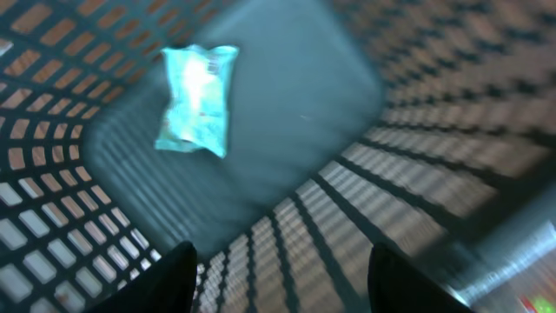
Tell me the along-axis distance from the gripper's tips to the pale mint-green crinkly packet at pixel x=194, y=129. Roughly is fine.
25 centimeters
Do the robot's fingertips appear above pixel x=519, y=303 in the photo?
Yes
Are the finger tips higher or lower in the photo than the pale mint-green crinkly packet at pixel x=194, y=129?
Lower
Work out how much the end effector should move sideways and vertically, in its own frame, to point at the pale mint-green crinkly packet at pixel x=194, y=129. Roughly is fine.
Left: 10 centimeters, then down: 5 centimeters
